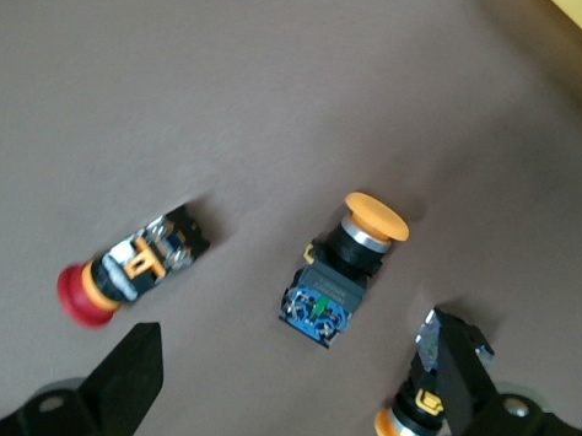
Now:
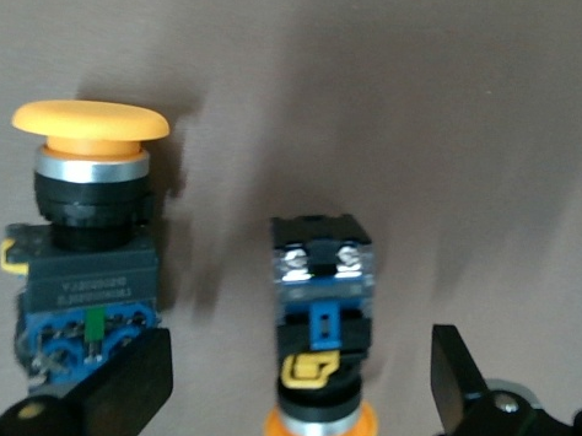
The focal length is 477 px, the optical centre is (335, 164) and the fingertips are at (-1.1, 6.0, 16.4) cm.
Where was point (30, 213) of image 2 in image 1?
[323, 236]
